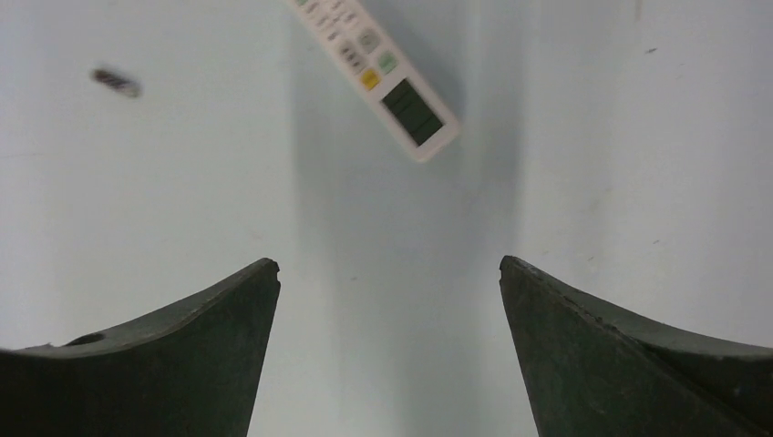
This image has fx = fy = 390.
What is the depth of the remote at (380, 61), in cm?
23.3
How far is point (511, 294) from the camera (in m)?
0.135
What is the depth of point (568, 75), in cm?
22.8
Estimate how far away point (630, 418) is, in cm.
7.0
